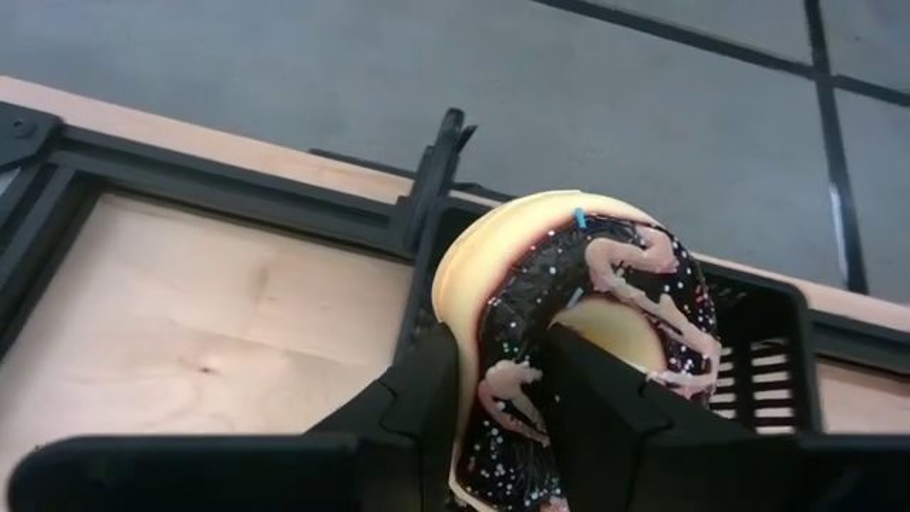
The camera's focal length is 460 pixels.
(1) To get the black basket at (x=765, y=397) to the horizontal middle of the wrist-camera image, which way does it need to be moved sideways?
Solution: left
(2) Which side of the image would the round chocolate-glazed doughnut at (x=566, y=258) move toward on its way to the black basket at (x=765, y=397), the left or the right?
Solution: right
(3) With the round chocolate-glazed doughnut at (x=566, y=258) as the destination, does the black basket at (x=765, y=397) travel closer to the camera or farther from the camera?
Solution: closer
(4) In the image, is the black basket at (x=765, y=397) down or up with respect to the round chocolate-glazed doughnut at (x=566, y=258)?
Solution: down
